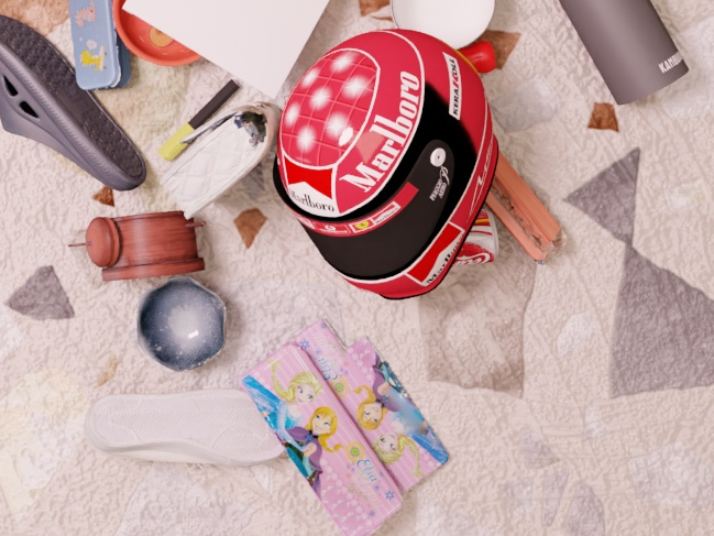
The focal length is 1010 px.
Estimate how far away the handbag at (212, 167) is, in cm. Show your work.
Edge pixels: (168, 195), (278, 107)
Real size parallel to the image plane ~ 15.4 cm
Size in pixels = sqrt((278 - 168)**2 + (195 - 107)**2) = 141 px
Distance from the camera = focal length * real size / size in pixels = 1010 * 15.4 / 141 = 110.3 cm
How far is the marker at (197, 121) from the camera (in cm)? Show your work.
Edge pixels: (236, 82), (162, 159)
Real size parallel to the image plane ~ 12.6 cm
Size in pixels = sqrt((236 - 162)**2 + (159 - 82)**2) = 107 px
Distance from the camera = focal length * real size / size in pixels = 1010 * 12.6 / 107 = 118.9 cm
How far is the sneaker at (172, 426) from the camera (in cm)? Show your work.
Edge pixels: (84, 429), (272, 430)
Real size parallel to the image plane ~ 22.1 cm
Size in pixels = sqrt((272 - 84)**2 + (430 - 429)**2) = 188 px
Distance from the camera = focal length * real size / size in pixels = 1010 * 22.1 / 188 = 118.7 cm
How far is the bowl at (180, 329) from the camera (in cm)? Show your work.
Edge pixels: (181, 276), (180, 371)
Real size parallel to the image plane ~ 11.2 cm
Size in pixels = sqrt((181 - 180)**2 + (371 - 276)**2) = 95 px
Distance from the camera = focal length * real size / size in pixels = 1010 * 11.2 / 95 = 119.1 cm
